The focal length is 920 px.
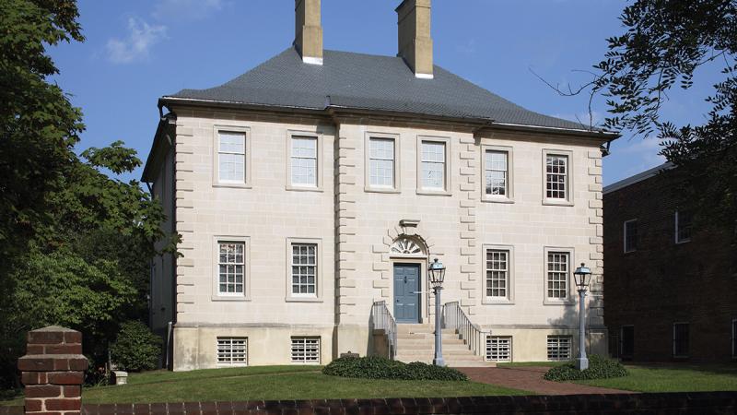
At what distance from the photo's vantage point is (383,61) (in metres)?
36.0

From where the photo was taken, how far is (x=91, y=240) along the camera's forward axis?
4762 centimetres

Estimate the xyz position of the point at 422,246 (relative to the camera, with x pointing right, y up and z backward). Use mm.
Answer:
(1825, -1326, -31281)

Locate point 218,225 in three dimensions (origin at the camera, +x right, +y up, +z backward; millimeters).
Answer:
(-4800, -576, -29625)

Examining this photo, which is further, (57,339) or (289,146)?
(289,146)

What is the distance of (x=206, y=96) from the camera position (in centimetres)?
2984

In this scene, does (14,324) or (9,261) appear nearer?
(9,261)

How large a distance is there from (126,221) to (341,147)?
403 inches

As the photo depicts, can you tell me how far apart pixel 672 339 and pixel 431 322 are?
11543 mm

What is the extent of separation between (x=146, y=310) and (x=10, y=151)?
2868 centimetres

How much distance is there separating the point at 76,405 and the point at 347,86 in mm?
26212

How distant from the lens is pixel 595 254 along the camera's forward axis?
1323 inches

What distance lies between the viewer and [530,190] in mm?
33000

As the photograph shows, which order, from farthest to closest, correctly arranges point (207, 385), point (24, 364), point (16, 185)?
point (207, 385) > point (16, 185) > point (24, 364)

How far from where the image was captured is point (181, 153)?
29438 millimetres

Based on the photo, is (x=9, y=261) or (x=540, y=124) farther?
(x=540, y=124)

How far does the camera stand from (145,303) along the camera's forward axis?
4150cm

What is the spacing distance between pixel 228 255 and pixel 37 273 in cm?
602

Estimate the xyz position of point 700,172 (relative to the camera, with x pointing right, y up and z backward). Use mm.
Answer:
(3115, 324, -8664)

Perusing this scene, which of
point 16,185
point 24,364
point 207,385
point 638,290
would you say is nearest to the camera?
point 24,364

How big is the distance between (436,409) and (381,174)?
22036 mm

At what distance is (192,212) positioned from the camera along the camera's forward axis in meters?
29.4

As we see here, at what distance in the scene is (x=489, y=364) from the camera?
28.4 m
